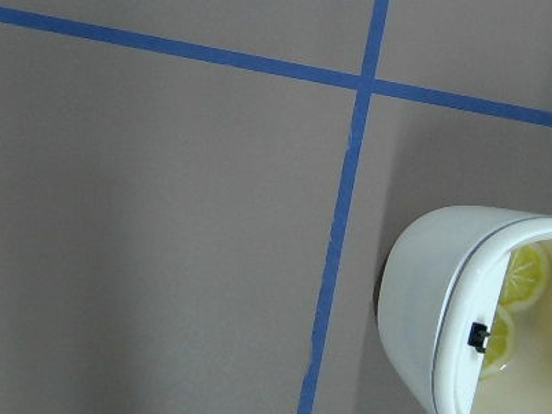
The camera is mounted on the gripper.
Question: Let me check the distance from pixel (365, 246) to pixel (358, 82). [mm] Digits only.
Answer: 113

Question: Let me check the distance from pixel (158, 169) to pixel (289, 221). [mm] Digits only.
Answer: 97

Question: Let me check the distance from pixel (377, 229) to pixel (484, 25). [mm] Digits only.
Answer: 160

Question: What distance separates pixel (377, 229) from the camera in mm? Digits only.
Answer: 446

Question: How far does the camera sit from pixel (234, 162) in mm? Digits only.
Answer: 429

